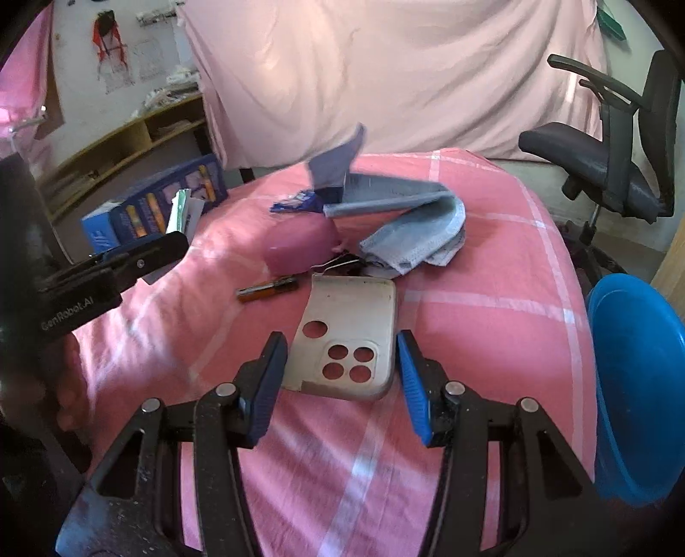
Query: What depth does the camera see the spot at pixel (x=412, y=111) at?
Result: 0.888 m
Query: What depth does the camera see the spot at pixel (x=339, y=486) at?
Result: 0.082 m
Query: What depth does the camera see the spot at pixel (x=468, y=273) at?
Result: 0.149 m
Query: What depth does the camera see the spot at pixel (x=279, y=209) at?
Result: 0.245 m
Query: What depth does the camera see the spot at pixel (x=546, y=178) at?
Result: 0.845 m
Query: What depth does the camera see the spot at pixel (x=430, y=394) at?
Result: 0.073 m
